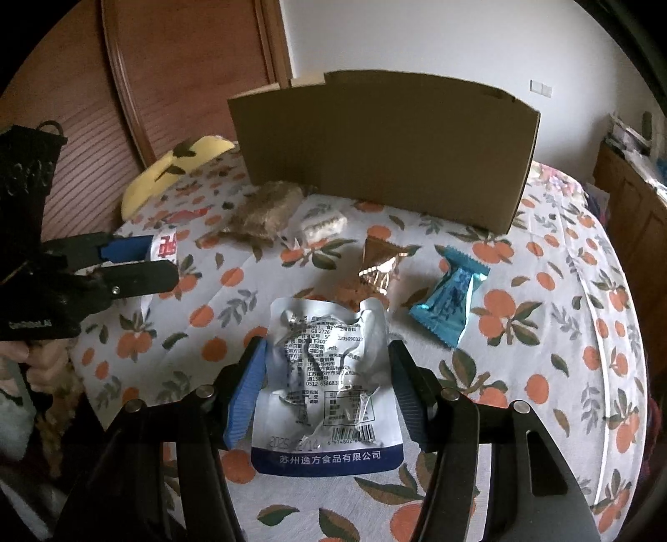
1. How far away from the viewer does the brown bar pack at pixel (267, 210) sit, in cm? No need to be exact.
About 22 cm.
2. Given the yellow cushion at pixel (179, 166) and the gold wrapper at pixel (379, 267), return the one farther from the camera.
The yellow cushion.
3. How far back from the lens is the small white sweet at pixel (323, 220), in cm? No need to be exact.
About 21 cm.
